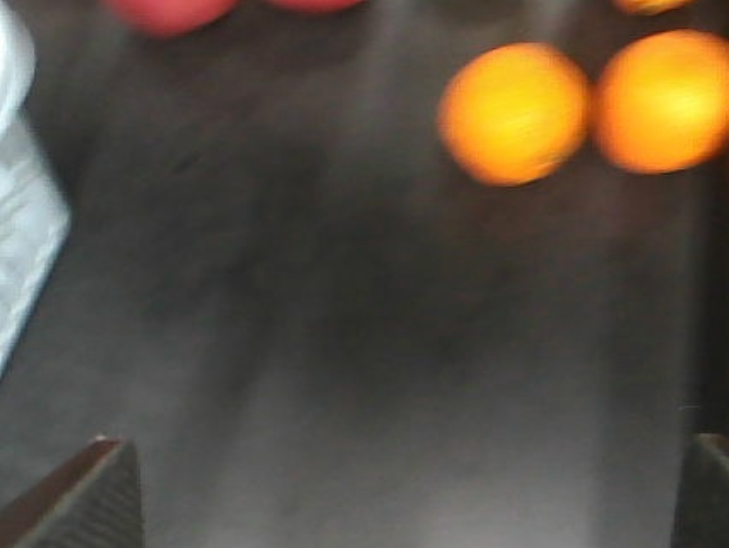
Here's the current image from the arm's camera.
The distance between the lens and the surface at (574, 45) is 0.553 meters.
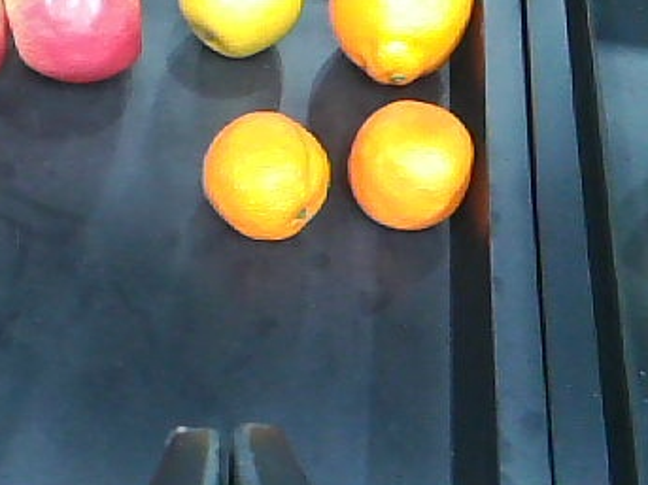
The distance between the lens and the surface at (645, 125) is 0.683 meters.
